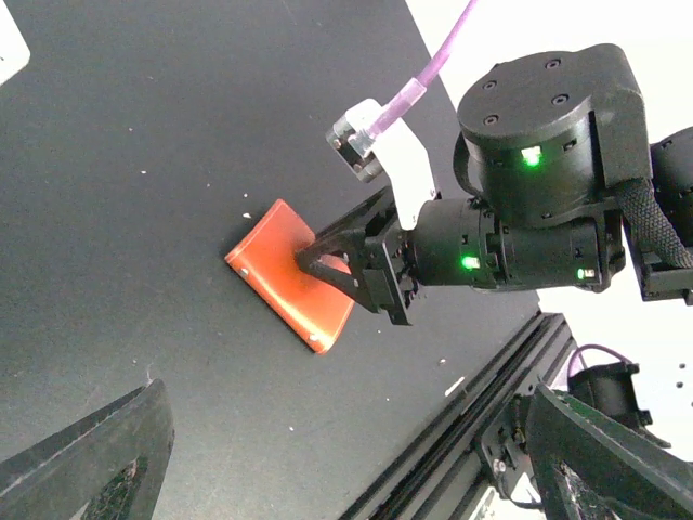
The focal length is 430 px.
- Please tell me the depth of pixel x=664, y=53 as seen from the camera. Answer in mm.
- Approximately 589 mm.
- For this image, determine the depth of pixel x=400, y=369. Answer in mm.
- Approximately 398 mm.
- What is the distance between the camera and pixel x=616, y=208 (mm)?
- Approximately 193 mm.
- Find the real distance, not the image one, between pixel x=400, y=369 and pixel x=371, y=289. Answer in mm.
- Approximately 159 mm.
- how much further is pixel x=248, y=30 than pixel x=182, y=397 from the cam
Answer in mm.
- Approximately 153 mm.
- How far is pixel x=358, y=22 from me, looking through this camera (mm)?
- Approximately 573 mm.
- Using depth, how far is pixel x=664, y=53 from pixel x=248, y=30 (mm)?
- Approximately 574 mm.
